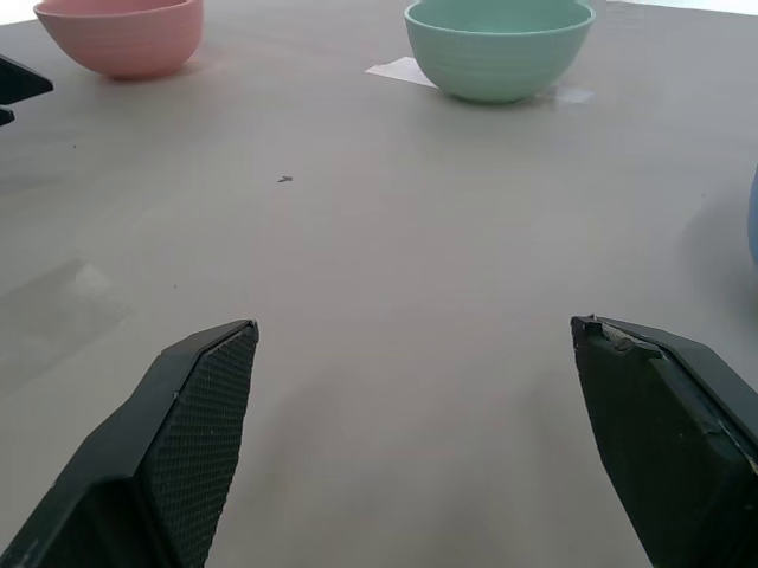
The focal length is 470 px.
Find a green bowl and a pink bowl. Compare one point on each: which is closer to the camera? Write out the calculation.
Green bowl: at (538, 46), depth ~ 27.7 cm
Pink bowl: at (120, 38), depth ~ 34.5 cm
Comparison: 27.7 < 34.5
Closer: green bowl
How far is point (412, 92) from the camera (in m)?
0.348
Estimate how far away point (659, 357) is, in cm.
7.3
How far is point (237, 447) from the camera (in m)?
0.088
